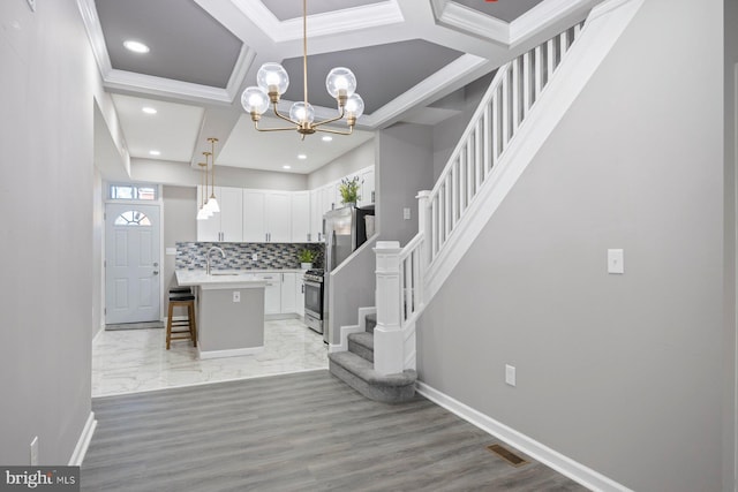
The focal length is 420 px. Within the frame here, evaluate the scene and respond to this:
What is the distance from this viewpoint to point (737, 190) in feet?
5.58

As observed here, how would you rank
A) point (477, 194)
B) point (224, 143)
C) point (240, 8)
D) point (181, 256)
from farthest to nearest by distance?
point (181, 256) > point (224, 143) > point (477, 194) > point (240, 8)

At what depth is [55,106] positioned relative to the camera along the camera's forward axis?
1.99 metres

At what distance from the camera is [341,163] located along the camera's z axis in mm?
6648

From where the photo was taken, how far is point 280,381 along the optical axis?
4.01 m

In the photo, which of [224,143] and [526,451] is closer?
[526,451]

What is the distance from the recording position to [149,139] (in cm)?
577

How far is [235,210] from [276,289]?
1.62 meters

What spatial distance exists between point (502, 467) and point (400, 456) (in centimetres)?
60

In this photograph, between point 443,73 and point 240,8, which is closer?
point 240,8

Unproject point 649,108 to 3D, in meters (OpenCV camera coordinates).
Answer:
(1.38, -0.67, 2.03)

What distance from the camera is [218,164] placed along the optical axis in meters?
7.33

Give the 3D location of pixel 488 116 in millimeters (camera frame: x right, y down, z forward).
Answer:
(911, -986, 3170)

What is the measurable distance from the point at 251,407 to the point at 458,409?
1652 millimetres

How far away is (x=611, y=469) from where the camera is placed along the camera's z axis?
215cm

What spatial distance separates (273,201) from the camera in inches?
309

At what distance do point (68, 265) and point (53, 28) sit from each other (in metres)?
1.20

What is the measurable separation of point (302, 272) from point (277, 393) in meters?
4.09

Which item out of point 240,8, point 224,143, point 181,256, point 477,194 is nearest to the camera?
point 240,8

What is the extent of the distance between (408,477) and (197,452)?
1.34 m

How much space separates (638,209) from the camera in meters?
2.07

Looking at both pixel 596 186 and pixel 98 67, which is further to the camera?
pixel 98 67

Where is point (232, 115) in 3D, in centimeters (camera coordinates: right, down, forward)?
(-142, -135, 431)
